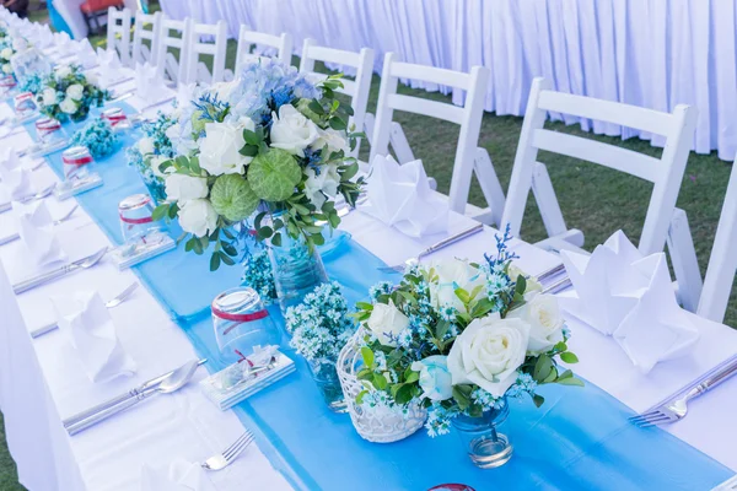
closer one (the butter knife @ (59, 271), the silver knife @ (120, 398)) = silver knife
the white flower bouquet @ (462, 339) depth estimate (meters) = 1.11
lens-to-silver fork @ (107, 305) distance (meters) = 1.73
